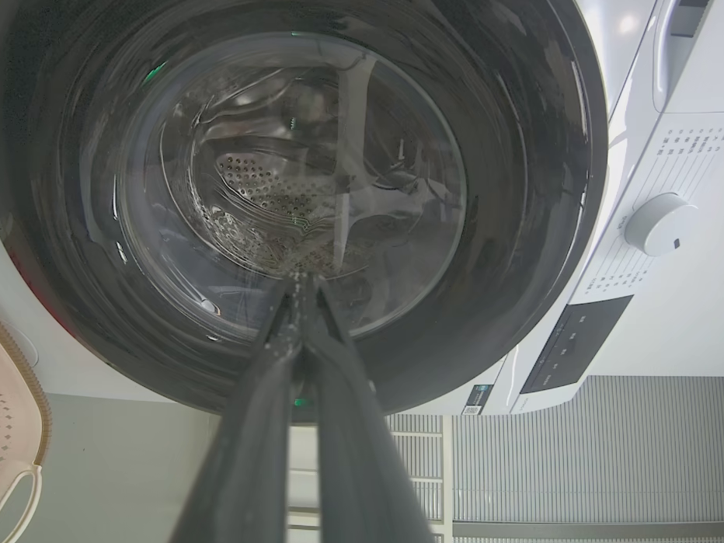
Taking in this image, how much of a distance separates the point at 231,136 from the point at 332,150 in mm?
93

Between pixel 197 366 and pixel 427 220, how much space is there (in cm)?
28.8

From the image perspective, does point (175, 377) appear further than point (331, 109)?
Yes

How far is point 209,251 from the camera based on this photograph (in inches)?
15.73

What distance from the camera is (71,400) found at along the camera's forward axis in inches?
27.19

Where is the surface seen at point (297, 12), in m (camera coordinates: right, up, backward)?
(-0.042, 0.173, -0.244)

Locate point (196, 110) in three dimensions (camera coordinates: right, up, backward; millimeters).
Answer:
(-140, 137, -307)

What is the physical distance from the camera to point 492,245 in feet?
1.115

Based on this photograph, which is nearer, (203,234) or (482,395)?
(203,234)

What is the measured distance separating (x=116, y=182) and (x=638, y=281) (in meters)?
0.546

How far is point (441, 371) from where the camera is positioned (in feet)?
1.341

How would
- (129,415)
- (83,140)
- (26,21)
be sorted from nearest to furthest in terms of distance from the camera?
1. (26,21)
2. (83,140)
3. (129,415)

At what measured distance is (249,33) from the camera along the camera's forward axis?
0.255 metres

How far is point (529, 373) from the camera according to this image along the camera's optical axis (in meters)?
0.507

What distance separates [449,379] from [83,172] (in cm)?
39.7

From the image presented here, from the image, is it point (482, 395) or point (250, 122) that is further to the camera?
point (482, 395)

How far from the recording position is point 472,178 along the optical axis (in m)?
0.320

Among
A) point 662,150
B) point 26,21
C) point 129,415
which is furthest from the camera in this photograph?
point 129,415

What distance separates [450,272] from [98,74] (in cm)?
33.0

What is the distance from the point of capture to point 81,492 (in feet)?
2.394

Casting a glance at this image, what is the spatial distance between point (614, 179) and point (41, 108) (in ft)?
1.556

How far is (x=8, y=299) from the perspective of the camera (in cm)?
39.1

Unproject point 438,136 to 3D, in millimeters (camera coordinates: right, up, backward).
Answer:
(60, 107, -309)
